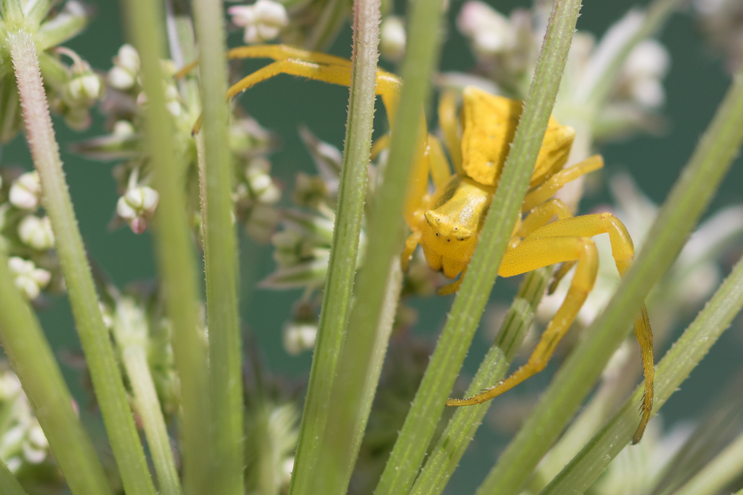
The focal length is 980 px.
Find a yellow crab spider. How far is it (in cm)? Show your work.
Location: (472, 200)
Edge pixels: (272, 44), (651, 349)
Apparent size = sqrt((651 - 272)**2 + (349 - 44)**2) = 486 px
Real size ~ 2.1 cm
Distance = focal length * real size / apparent size = 980 * 2.1 / 486 = 4.2 cm
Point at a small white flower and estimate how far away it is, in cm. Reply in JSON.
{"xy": [392, 38], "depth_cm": 4.7}
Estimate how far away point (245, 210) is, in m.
0.044
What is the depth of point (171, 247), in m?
0.030
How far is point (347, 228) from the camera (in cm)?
3.4
